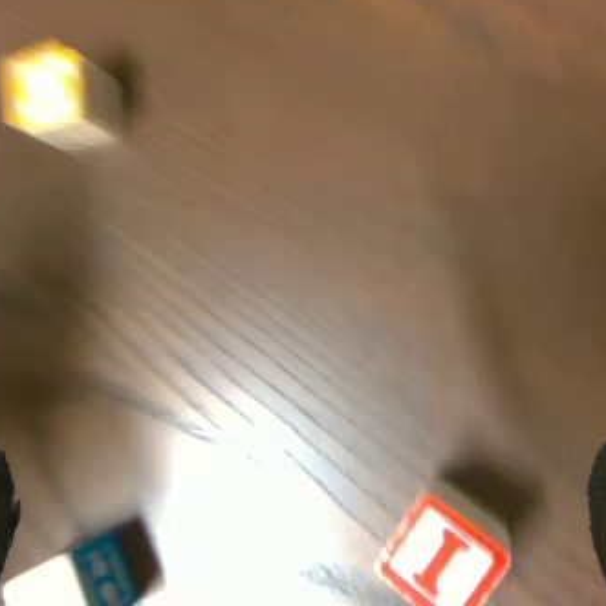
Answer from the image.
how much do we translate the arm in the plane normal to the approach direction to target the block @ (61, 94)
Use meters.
Left by 0.092m / up by 0.039m
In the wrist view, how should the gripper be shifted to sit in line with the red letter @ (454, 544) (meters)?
Right by 0.047m / down by 0.072m
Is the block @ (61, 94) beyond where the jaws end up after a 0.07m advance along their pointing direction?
Yes
